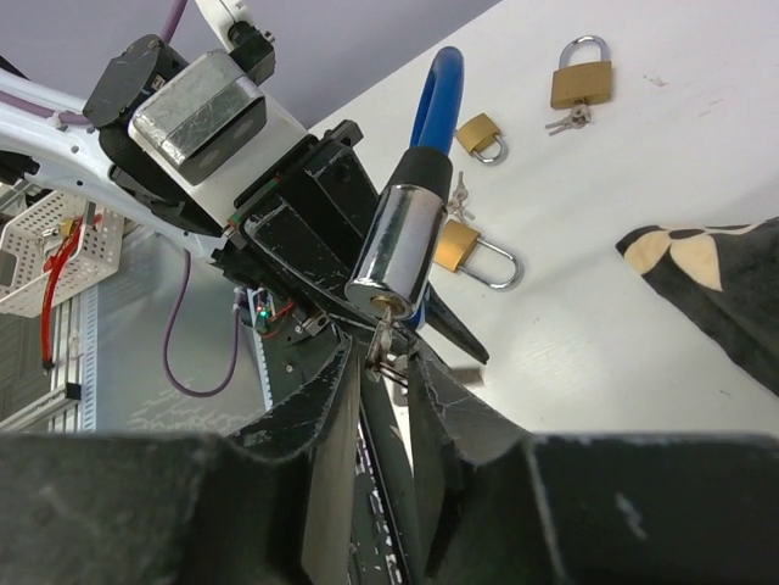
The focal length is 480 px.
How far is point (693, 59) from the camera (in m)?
0.53
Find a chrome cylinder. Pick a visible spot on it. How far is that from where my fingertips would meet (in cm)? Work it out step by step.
Where the fingertips would meet: pixel (383, 347), depth ≈ 14.9 cm
Chrome cylinder: pixel (396, 258), depth ≈ 14.4 cm
Ahead = object depth - fingertip depth = 14.4 - 14.9 = -0.5 cm
Right of the fingertips ≈ 0.4 cm
Down from the fingertips ≈ -2.7 cm
Straight-line distance = √(ahead² + right² + down²) = √((-0.5)² + 0.4² + (-2.7)²) = 2.8 cm
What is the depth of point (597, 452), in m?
0.03
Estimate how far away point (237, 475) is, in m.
0.04
